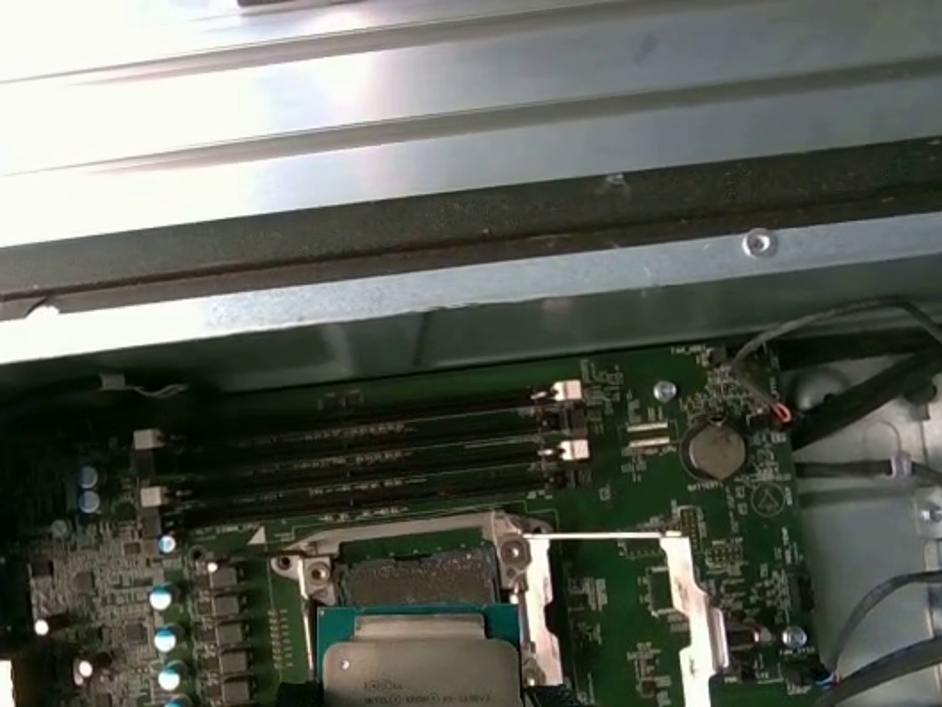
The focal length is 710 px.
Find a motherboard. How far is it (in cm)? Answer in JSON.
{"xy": [608, 494], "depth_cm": 25.8}
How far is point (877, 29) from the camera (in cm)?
27.8
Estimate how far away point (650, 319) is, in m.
0.208
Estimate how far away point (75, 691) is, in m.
0.259
